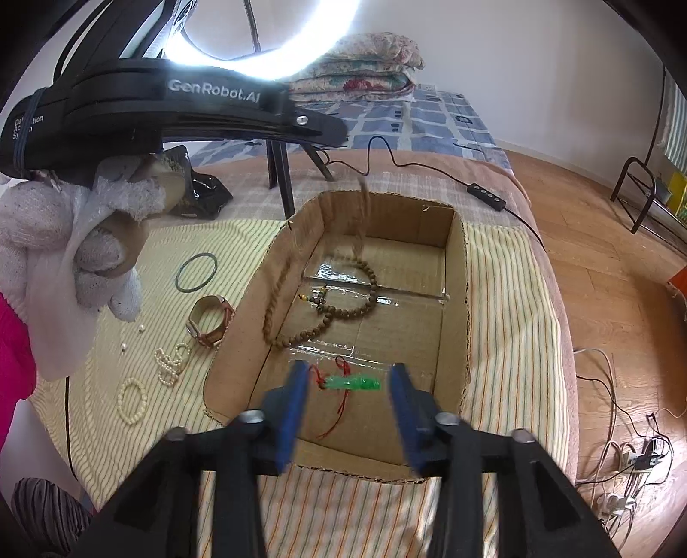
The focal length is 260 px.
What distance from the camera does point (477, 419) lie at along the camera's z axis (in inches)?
7.39

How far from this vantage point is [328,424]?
0.198 meters

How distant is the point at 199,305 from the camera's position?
276mm

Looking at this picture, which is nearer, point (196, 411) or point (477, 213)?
point (196, 411)

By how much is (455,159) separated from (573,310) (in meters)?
0.575

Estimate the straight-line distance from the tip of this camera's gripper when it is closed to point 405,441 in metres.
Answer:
0.060

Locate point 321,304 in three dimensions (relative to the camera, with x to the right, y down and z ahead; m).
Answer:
(-0.025, 0.007, 0.268)

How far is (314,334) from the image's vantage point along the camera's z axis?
0.817 feet

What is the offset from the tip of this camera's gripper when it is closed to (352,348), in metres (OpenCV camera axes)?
(0.004, 0.009, 0.108)

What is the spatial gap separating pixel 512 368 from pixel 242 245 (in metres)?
0.360

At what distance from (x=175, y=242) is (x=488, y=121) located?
164.7cm

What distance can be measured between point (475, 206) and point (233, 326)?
36.7cm

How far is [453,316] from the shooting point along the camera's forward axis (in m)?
0.210

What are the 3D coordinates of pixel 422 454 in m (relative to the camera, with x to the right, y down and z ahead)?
(0.021, 0.044, 0.062)

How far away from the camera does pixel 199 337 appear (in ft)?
0.799

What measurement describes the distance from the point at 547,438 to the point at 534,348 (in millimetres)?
92

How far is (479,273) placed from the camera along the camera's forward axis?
272 millimetres

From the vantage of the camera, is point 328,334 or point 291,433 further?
point 328,334

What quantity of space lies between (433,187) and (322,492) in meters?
0.434

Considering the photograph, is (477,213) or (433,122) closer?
(477,213)

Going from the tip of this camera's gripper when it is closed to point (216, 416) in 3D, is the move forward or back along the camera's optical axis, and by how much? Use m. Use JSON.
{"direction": "forward", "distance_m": 0.026}

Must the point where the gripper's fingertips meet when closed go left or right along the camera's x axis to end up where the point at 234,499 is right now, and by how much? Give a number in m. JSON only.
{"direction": "left", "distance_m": 0.026}

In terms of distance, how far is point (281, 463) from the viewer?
6.3cm

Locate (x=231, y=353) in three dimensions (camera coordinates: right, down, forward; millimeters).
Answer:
(-92, 45, 195)

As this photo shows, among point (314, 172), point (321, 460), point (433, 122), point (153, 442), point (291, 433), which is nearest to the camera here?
point (291, 433)

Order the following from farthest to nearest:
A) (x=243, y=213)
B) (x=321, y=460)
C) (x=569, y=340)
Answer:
(x=243, y=213)
(x=569, y=340)
(x=321, y=460)

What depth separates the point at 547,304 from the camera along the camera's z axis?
235mm
